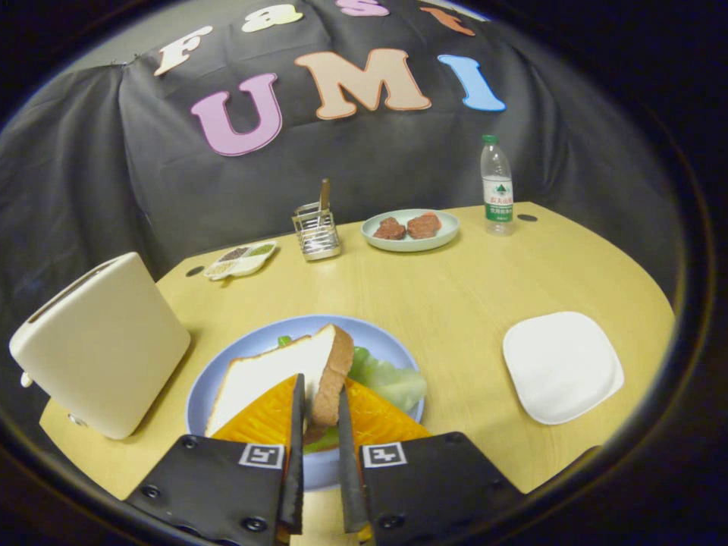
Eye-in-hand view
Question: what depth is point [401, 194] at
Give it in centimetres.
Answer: Around 75.8 cm.

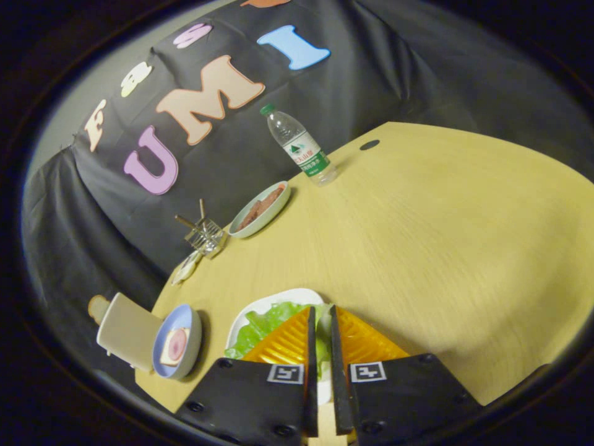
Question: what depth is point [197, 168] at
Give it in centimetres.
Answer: Around 75.3 cm.

